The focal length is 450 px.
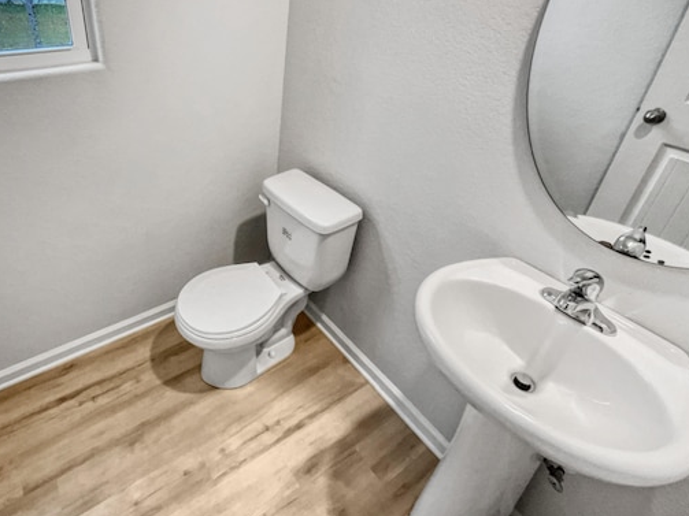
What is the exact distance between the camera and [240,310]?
5.11 feet

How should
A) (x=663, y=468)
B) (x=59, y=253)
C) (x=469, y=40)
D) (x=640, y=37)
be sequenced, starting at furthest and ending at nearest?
1. (x=59, y=253)
2. (x=469, y=40)
3. (x=640, y=37)
4. (x=663, y=468)

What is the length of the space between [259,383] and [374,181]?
0.91m

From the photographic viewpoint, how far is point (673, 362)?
96cm

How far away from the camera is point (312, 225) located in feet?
4.96

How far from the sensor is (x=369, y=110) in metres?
1.44

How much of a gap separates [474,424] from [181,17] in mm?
1446

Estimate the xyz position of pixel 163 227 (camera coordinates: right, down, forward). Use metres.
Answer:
(-0.71, -0.12, 1.72)

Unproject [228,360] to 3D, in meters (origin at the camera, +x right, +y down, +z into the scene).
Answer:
(-0.43, 0.38, 1.65)

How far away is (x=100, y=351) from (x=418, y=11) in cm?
167

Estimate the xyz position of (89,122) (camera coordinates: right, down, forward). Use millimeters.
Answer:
(-790, -420, 1339)

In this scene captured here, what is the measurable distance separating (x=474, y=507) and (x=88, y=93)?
1.59 m

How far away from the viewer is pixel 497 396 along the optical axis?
2.70ft

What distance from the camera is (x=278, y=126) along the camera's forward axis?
1.85 m

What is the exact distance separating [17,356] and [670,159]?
6.65 ft

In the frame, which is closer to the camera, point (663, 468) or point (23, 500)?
point (663, 468)

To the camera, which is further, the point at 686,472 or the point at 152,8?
the point at 152,8

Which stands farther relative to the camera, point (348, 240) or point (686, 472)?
point (348, 240)

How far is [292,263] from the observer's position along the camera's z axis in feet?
5.54

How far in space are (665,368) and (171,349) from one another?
1.62 metres

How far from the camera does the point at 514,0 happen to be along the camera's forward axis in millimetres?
1023

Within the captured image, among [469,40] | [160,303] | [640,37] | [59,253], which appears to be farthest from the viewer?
[160,303]

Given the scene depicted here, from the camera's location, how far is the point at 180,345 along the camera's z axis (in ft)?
6.09
